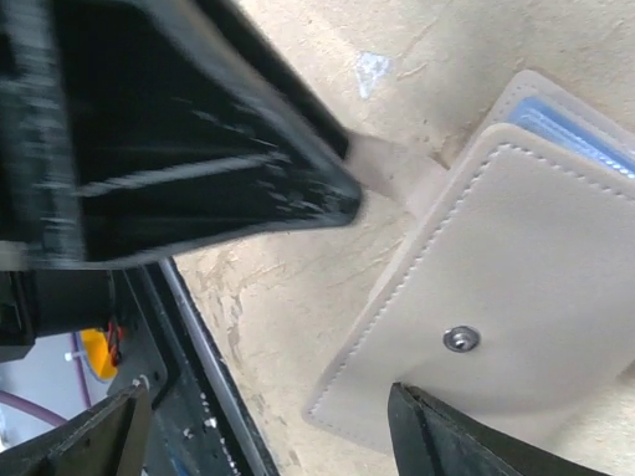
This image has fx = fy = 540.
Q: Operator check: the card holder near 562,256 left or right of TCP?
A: right
